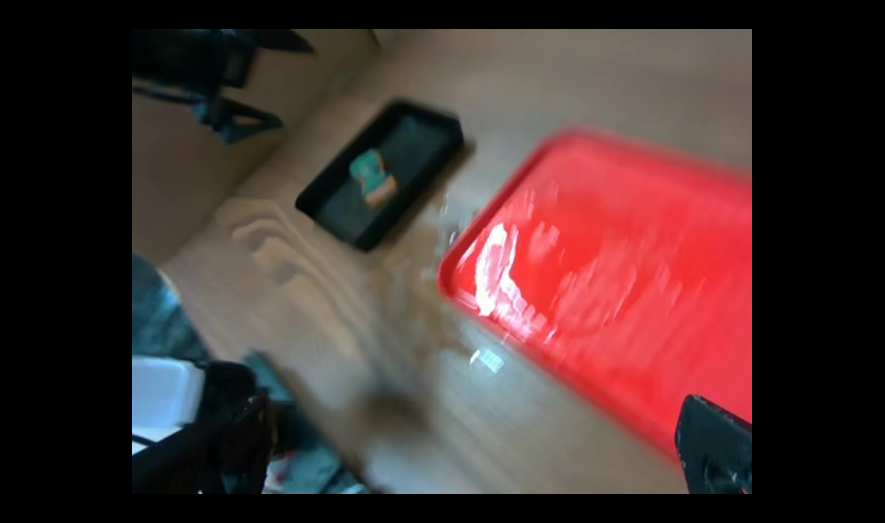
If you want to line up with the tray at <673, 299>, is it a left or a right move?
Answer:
right
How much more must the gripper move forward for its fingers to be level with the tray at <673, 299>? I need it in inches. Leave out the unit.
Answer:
12.2
